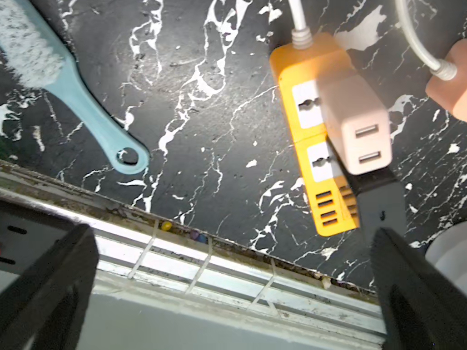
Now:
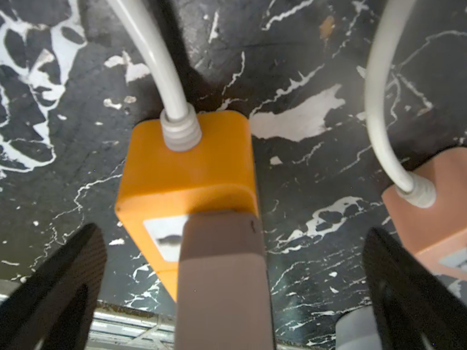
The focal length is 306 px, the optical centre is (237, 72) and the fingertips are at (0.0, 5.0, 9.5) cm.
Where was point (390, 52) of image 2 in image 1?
out of view
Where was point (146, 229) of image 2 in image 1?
[293, 96]
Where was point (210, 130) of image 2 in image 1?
[316, 39]
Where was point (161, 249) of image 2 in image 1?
[300, 115]
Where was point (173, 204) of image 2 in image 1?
[307, 71]
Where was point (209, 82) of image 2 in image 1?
[311, 16]
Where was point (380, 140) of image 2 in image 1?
[412, 38]
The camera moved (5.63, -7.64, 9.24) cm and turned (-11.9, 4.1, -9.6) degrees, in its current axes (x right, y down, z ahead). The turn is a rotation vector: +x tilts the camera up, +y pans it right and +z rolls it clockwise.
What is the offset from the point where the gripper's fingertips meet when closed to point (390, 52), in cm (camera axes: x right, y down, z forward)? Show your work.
Same point in image 1: out of view, so can't triangulate
Depth ~ 9.9 cm
Right of the camera = (x - centre x) * depth / focal length = (390 - 237) * 9.9 / 306 = 5.0 cm
Down from the camera = (y - centre y) * depth / focal length = (52 - 72) * 9.9 / 306 = -0.6 cm
Offset = (right, down, depth) - fingertips = (5.0, -0.6, 9.9) - (0.0, 5.0, 9.5) = (5.0, -5.6, 0.4) cm
Between the fingers? no
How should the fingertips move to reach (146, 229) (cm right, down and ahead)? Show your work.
Same point in image 1: (293, 96)
Lens distortion: small
Corrected for the turn = (293, 96) rotated by (11.9, -4.1, 9.6) degrees = (271, 40)
Parallax in y = 40 - 229 = -189 px
Pixels from centre = 40 - 72 = -32 px
Depth = (focal length * move down - pixels from centre * move ahead) / parallax = (306 * (-7.64) - (-32) * 9.24) / (-189) = (-2337.84 - (-295.68)) / (-189) = -2042.16 / (-189) = 10.8 cm
Right of the camera ~ -3.2 cm
Down from the camera ~ 5.2 cm
Offset = (right, down, depth) - fingertips = (-3.2, 5.2, 10.8) - (0.0, 5.0, 9.5) = (-3.2, 0.2, 1.3) cm
Between the fingers? maybe
